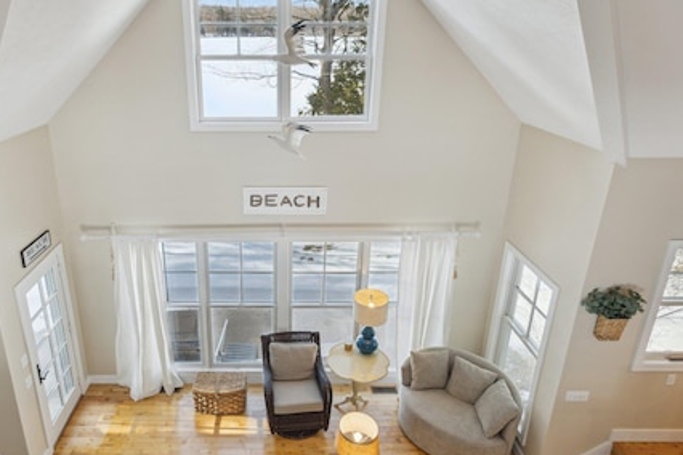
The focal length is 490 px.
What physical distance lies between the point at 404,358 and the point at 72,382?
158 inches

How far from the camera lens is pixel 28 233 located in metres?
4.37

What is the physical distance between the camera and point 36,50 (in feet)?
9.93

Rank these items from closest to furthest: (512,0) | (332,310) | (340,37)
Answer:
(512,0) < (340,37) < (332,310)

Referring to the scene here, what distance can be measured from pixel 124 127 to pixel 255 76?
150cm

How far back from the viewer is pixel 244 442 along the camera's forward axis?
528 centimetres

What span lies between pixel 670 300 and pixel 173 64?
5071 millimetres

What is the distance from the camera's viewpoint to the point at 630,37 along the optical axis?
2.86m

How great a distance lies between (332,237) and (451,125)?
1.75 metres

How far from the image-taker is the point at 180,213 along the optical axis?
532 cm

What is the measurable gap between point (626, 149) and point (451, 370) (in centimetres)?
298

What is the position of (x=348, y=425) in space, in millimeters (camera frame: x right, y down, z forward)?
(34, 1568, 3972)

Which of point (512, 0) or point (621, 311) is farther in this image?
point (621, 311)

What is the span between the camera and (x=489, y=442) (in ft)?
16.6

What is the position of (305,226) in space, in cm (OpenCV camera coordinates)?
(-43, -1, 555)

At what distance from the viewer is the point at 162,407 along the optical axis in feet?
18.6

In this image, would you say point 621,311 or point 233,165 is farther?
point 233,165

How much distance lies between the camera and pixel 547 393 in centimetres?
491

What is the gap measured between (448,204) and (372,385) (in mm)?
2435

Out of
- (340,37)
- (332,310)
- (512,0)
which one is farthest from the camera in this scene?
(332,310)

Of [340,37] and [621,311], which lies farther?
[340,37]

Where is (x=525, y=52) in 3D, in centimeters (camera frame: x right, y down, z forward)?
(132, -129, 375)

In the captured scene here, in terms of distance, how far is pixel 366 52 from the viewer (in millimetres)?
5140
